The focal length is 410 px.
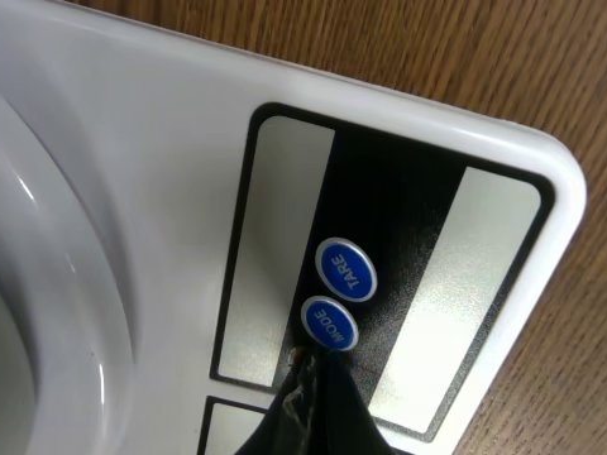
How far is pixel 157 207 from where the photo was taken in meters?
0.087

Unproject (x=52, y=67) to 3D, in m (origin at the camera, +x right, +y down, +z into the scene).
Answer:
(-0.049, -0.031, 0.083)

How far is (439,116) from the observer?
6.8 centimetres

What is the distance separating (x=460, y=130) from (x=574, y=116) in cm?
2.8

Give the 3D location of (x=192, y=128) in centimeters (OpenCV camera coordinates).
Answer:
(-2.1, -1.9, 7.9)

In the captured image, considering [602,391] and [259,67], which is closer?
[259,67]

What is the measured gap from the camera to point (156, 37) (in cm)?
7.7

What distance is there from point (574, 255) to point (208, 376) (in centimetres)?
8.9

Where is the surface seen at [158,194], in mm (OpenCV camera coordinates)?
(-29, -7, 86)

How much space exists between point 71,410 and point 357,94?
3.55 inches

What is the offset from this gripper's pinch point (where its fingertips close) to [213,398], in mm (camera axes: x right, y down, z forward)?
(-27, 9, 9)

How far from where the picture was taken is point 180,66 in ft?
0.250

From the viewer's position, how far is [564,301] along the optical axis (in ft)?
0.290

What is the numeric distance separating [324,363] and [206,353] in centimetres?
3.1

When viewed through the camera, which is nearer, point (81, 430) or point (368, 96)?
point (368, 96)

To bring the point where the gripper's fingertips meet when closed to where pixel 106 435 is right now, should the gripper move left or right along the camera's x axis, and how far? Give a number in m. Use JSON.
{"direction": "left", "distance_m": 0.051}

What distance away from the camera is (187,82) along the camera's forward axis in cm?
7.7

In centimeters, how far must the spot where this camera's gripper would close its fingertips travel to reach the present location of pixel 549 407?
5.8

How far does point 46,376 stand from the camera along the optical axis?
3.51 inches

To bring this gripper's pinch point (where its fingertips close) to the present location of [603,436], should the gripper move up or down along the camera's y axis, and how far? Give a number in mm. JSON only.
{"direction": "down", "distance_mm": 18}

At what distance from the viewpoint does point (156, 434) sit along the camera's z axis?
4.47 inches

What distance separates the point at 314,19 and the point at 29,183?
65mm

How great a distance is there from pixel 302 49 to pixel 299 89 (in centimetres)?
2.3

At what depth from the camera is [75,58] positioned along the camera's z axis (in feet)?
0.268
